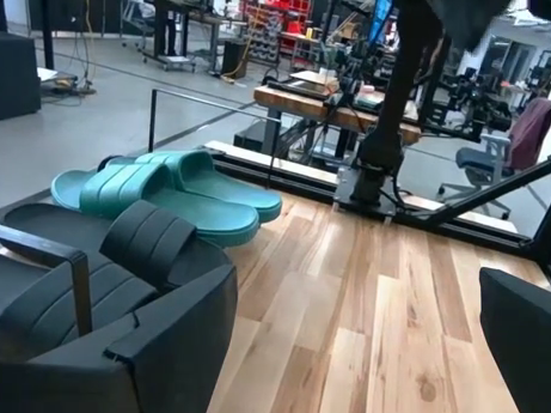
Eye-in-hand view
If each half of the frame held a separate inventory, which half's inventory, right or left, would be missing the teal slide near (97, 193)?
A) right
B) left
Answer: A) right
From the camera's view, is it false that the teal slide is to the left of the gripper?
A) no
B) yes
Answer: A) no
